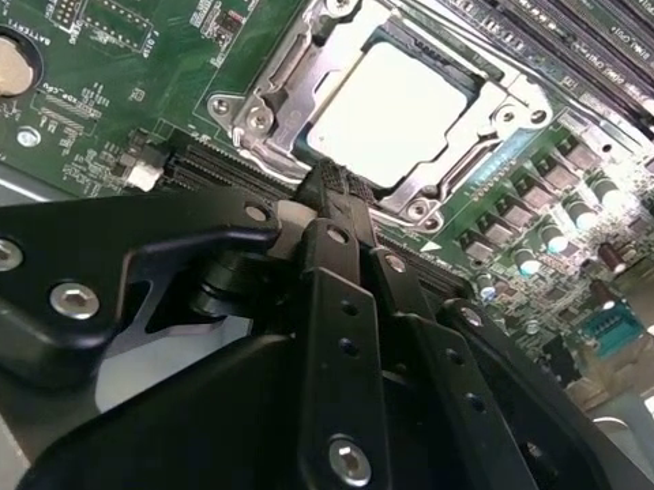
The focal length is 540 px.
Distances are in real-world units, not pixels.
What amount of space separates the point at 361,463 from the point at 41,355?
0.132ft

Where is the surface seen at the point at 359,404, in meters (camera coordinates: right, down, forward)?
(0.004, 0.021, 0.073)

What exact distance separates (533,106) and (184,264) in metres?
0.14

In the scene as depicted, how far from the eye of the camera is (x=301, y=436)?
0.208ft

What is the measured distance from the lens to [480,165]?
0.20m

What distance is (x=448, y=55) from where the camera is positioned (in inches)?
6.58

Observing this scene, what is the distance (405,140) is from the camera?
0.18 meters

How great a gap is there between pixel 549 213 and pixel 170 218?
6.68 inches

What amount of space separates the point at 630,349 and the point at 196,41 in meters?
0.23

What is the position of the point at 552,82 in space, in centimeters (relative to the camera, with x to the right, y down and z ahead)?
(7.5, -5.4, 18.1)

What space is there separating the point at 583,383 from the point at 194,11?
22.3cm

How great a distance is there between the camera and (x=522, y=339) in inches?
10.55

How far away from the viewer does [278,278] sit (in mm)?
111

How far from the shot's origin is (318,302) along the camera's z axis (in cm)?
8.9

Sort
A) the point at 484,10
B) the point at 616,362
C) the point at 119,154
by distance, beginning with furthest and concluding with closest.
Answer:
the point at 616,362
the point at 119,154
the point at 484,10

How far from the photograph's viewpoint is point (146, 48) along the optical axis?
0.17 meters

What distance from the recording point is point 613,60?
6.86 inches

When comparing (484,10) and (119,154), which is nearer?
(484,10)

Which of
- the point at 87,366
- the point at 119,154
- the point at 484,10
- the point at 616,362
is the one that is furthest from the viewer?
the point at 616,362

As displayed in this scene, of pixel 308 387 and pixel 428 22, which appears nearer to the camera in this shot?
pixel 308 387

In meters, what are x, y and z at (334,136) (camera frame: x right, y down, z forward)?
(0.002, -0.036, 0.181)

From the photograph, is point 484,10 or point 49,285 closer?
point 49,285

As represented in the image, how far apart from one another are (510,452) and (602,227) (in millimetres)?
173
